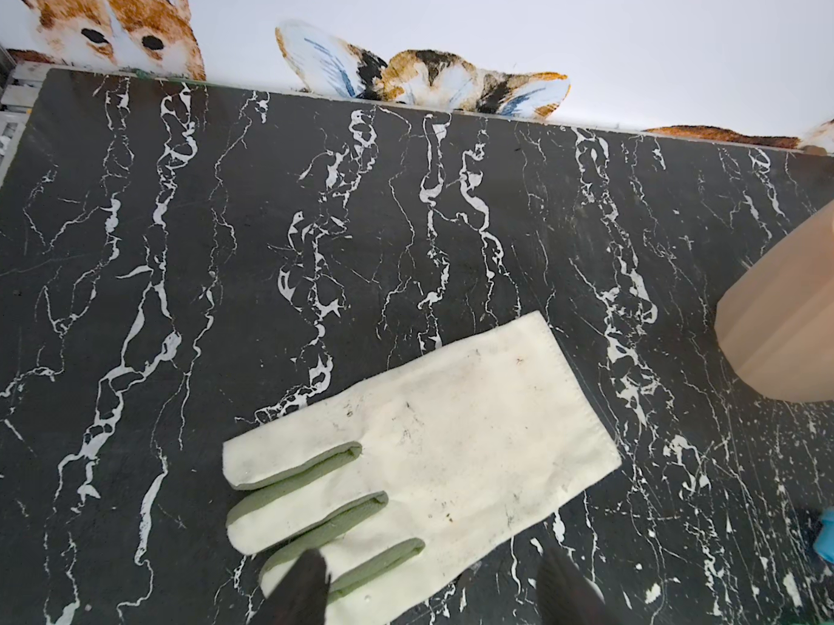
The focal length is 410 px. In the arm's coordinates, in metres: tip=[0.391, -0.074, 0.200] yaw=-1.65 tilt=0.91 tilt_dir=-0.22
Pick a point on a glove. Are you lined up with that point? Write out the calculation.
Glove: pixel (415, 468)
Going straight down, the gripper lands at: (387, 550)
Gap right in the image ≈ 0.016 m
Gap up in the image ≈ 0.046 m
Image right, in the arm's axes = (cos(yaw), sin(yaw)) = (cos(-1.65), sin(-1.65)) = (-0.079, -0.997)
Image up, in the arm's axes = (-sin(yaw), cos(yaw)) = (0.997, -0.079)
Move = gap right × image right + gap up × image up = 0.016 × (-0.079, -0.997) + 0.046 × (0.997, -0.079) = (0.045, -0.020) m
New position = tip + move = (0.391, -0.074) + (0.045, -0.020) = (0.436, -0.094) m
Distance to move = √(0.045² + (-0.020)²) = 0.049 m
Lined up (within 0.02 m)? 0.049 ≥ 0.02, so no
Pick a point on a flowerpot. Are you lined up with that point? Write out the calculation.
Flowerpot: pixel (808, 340)
Going straight down, the gripper lands at: (387, 550)
Gap right in the image ≈ 0.279 m
Gap up in the image ≈ 0.123 m
Image right, in the arm's axes = (cos(yaw), sin(yaw)) = (cos(-1.65), sin(-1.65)) = (-0.079, -0.997)
Image up, in the arm's axes = (-sin(yaw), cos(yaw)) = (0.997, -0.079)
Move = gap right × image right + gap up × image up = 0.279 × (-0.079, -0.997) + 0.123 × (0.997, -0.079) = (0.101, -0.288) m
New position = tip + move = (0.391, -0.074) + (0.101, -0.288) = (0.492, -0.362) m
Distance to move = √(0.101² + (-0.288)²) = 0.305 m
Lined up (within 0.02 m)? 0.305 ≥ 0.02, so no
